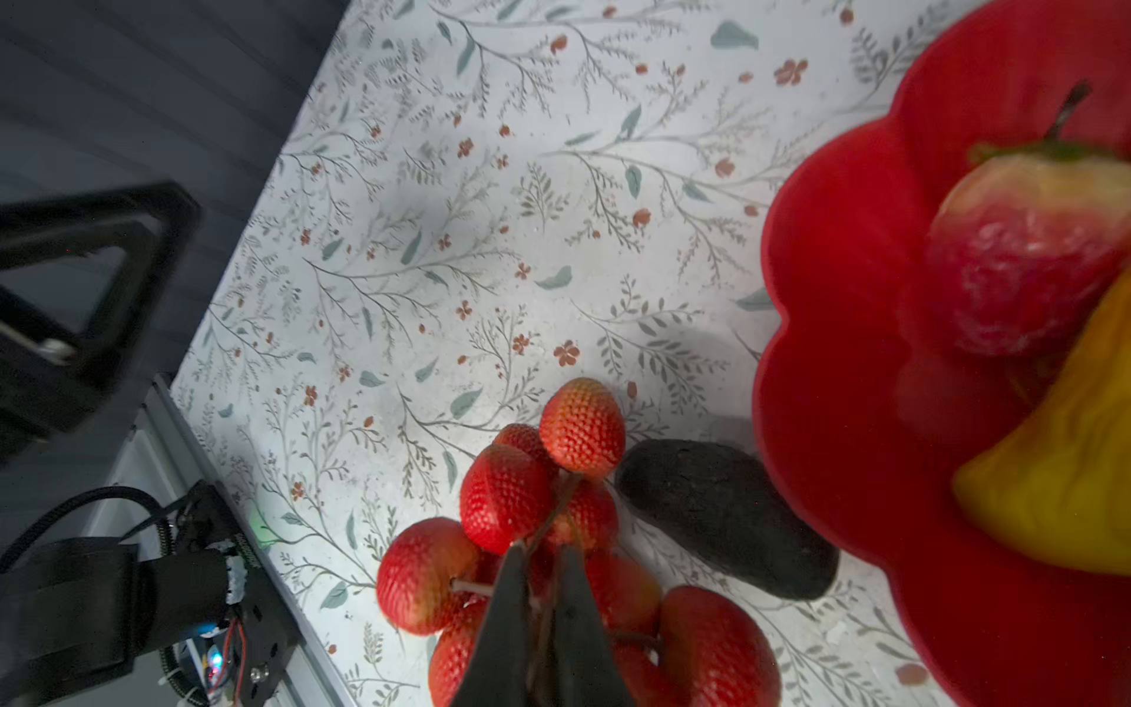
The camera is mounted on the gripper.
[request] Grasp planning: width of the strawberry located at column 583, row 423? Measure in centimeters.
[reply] 3.6 cm
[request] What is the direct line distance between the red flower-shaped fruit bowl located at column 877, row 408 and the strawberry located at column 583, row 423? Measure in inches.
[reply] 5.2 in
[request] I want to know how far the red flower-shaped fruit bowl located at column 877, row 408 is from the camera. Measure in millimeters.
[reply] 174 mm
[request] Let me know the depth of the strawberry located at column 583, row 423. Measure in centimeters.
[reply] 16.0 cm
